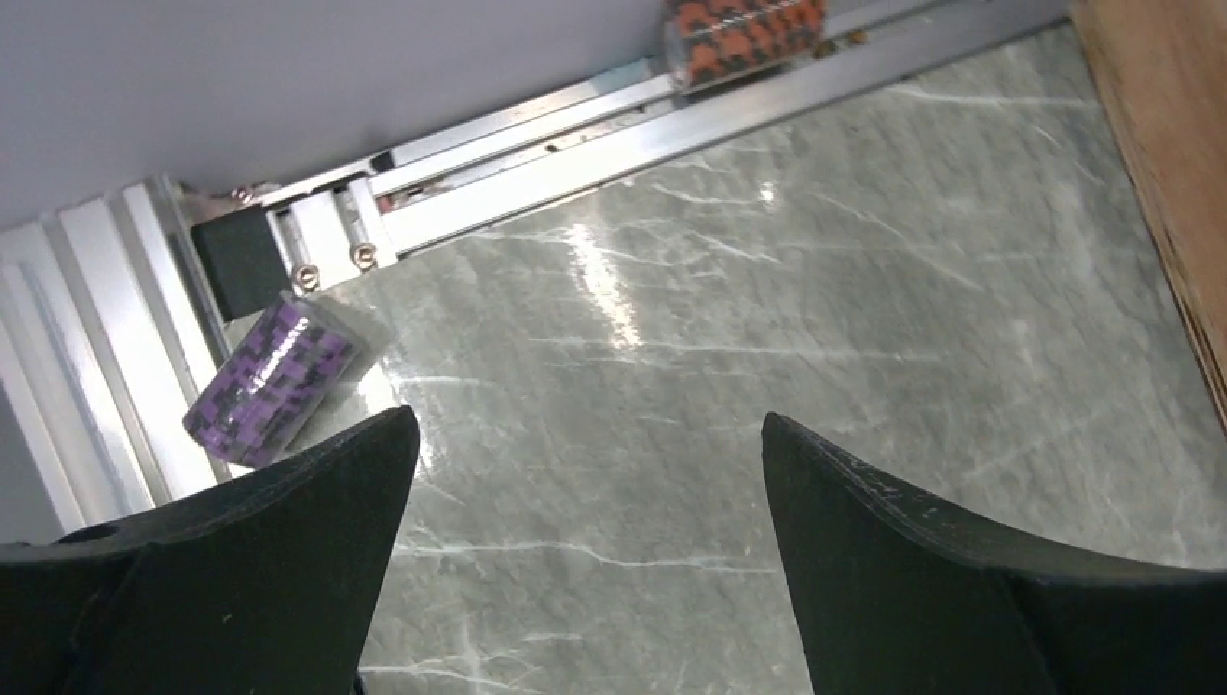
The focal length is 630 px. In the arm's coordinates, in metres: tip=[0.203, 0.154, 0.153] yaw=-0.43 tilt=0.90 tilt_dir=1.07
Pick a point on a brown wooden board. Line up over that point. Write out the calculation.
Brown wooden board: at (1152, 39)
Spot straight below the gripper: (568, 390)
Gap right in the picture ≈ 0.272 m
Gap up in the picture ≈ 0.171 m
Picture right, in the arm's axes = (cos(yaw), sin(yaw)) = (cos(-0.43), sin(-0.43)) = (0.909, -0.417)
Picture up, in the arm's axes = (-sin(yaw), cos(yaw)) = (0.417, 0.909)
Move = gap right · picture right + gap up · picture up = 0.272 · (0.909, -0.417) + 0.171 · (0.417, 0.909) = (0.319, 0.042) m
Target = tip + move = (0.203, 0.154) + (0.319, 0.042) = (0.522, 0.196) m
Distance to move = √(0.319² + 0.042²) = 0.322 m
Lined up before the move (within 0.02 m)? 0.322 ≥ 0.02, so no
